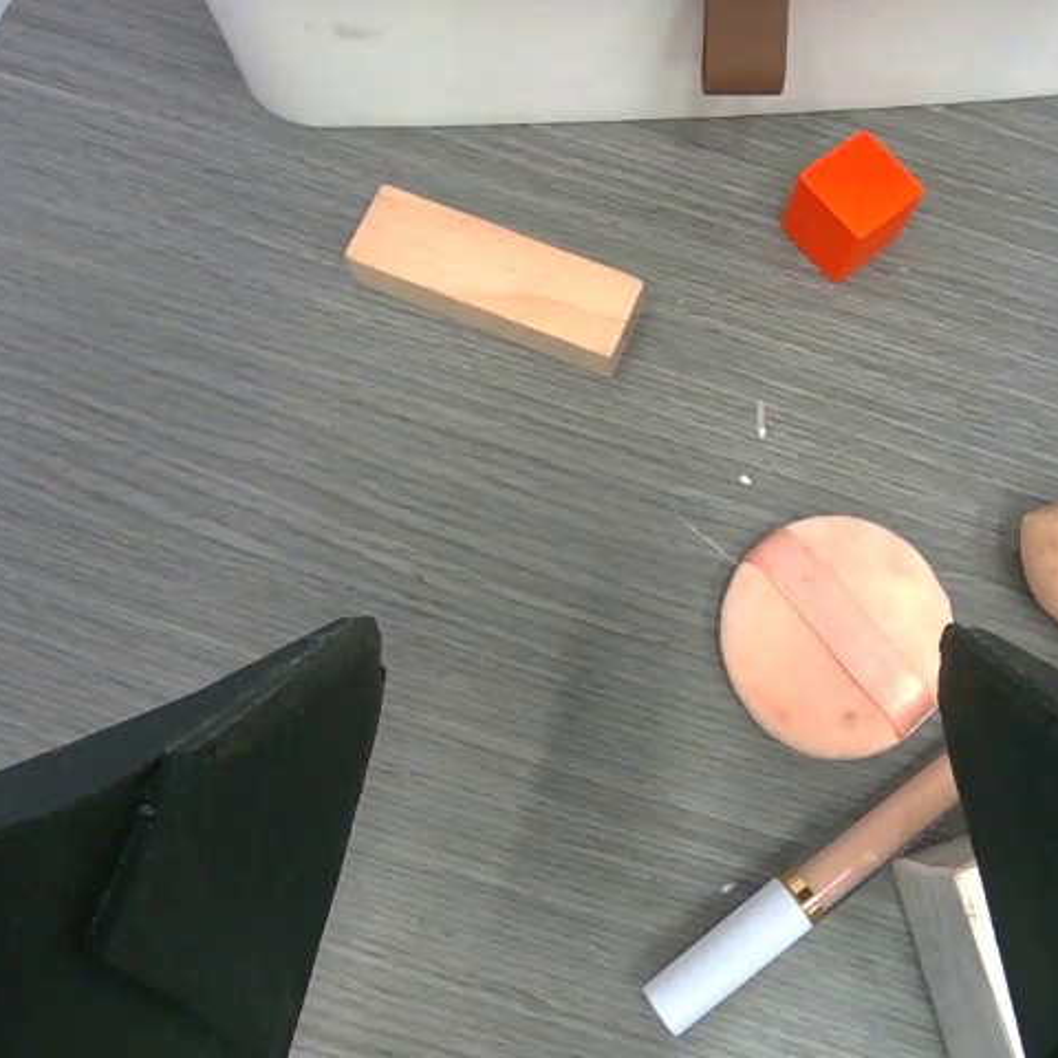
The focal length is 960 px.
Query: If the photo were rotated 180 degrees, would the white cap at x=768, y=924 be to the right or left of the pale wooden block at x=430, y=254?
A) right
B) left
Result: B)
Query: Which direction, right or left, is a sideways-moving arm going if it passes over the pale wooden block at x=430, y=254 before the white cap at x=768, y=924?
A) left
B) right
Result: B)
